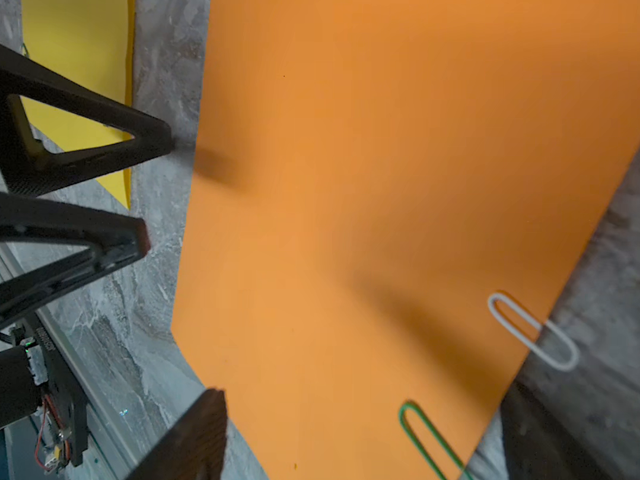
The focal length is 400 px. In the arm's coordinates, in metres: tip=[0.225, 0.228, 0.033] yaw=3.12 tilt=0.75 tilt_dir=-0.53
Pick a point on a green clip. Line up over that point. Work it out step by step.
Green clip: pixel (440, 455)
Where the gripper would land: (420, 368)
Offset right in the picture ≈ 0.006 m
Offset up in the picture ≈ -0.023 m
Picture right, in the arm's axes = (cos(yaw), sin(yaw)) = (cos(3.12), sin(3.12)) = (-1.000, 0.022)
Picture up, in the arm's axes = (-sin(yaw), cos(yaw)) = (-0.022, -1.000)
Move = offset right · picture right + offset up · picture up = 0.006 · (-1.000, 0.022) + (-0.023) · (-0.022, -1.000) = (-0.005, 0.023) m
New position = tip + move = (0.225, 0.228) + (-0.005, 0.023) = (0.220, 0.251) m
Length of the move = √((-0.005)² + 0.023²) = 0.024 m
Already lined up (within 0.02 m)? 0.024 ≥ 0.02, so no
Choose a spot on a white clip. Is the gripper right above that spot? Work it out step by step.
White clip: pixel (533, 330)
Where the gripper would land: (420, 368)
Offset right in the picture ≈ 0.030 m
Offset up in the picture ≈ 0.020 m
Picture right, in the arm's axes = (cos(yaw), sin(yaw)) = (cos(3.12), sin(3.12)) = (-1.000, 0.022)
Picture up, in the arm's axes = (-sin(yaw), cos(yaw)) = (-0.022, -1.000)
Move = offset right · picture right + offset up · picture up = 0.030 · (-1.000, 0.022) + 0.020 · (-0.022, -1.000) = (-0.030, -0.019) m
New position = tip + move = (0.225, 0.228) + (-0.030, -0.019) = (0.195, 0.209) m
Length of the move = √((-0.030)² + (-0.019)²) = 0.036 m
Lined up (within 0.02 m)? 0.036 ≥ 0.02, so no
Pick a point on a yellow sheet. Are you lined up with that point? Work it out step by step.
Yellow sheet: pixel (76, 6)
Where the gripper would land: (420, 368)
Offset right in the picture ≈ -0.248 m
Offset up in the picture ≈ 0.132 m
Picture right, in the arm's axes = (cos(yaw), sin(yaw)) = (cos(3.12), sin(3.12)) = (-1.000, 0.022)
Picture up, in the arm's axes = (-sin(yaw), cos(yaw)) = (-0.022, -1.000)
Move = offset right · picture right + offset up · picture up = -0.248 · (-1.000, 0.022) + 0.132 · (-0.022, -1.000) = (0.245, -0.137) m
New position = tip + move = (0.225, 0.228) + (0.245, -0.137) = (0.470, 0.091) m
Length of the move = √(0.245² + (-0.137)²) = 0.281 m
Lined up (within 0.02 m)? 0.281 ≥ 0.02, so no
